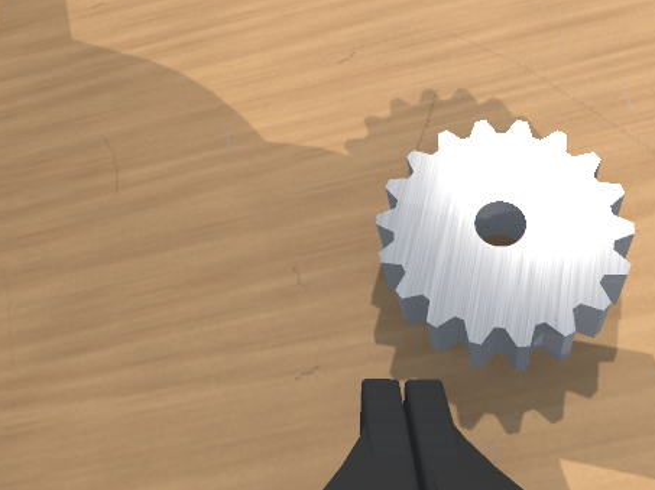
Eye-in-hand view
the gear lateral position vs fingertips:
Right 17 mm
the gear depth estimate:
111 mm
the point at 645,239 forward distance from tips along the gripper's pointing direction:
18 mm
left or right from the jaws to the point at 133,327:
Left
